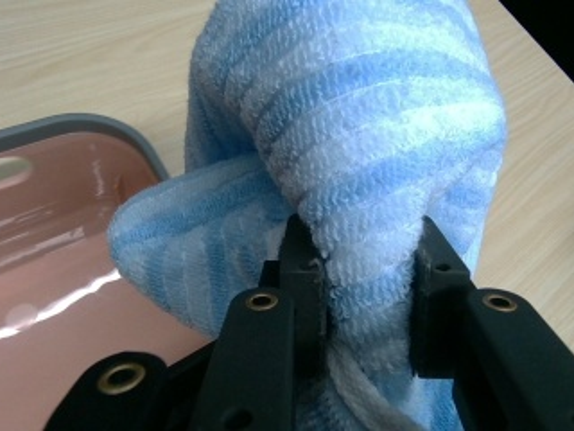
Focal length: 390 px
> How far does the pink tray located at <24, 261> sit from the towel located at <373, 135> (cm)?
Estimated: 26.6 centimetres.
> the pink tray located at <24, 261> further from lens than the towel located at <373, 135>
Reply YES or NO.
YES
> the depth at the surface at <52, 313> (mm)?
Close to 257 millimetres.
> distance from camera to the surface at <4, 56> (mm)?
About 321 millimetres.
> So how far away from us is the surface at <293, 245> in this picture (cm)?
Approximately 8.5 centimetres.
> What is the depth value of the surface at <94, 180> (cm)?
Around 25.6 centimetres.
